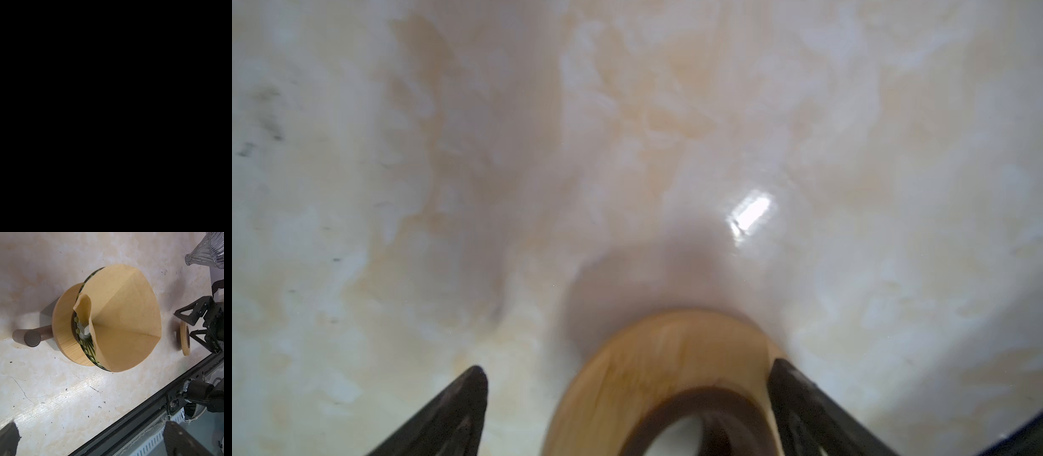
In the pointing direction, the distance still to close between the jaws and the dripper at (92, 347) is 2.1 inches.
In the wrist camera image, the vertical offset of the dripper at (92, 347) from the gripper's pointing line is 1.1 inches up.
